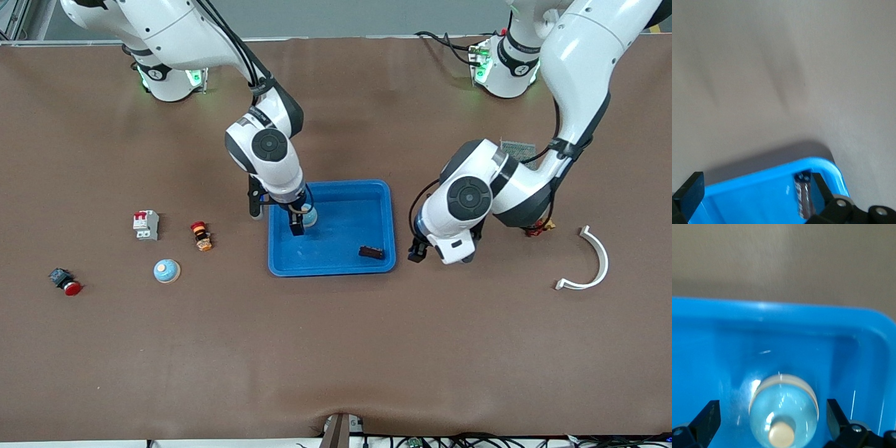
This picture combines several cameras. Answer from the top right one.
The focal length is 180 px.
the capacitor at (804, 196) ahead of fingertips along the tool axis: 7.9 cm
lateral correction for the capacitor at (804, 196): 5.9 cm to the right
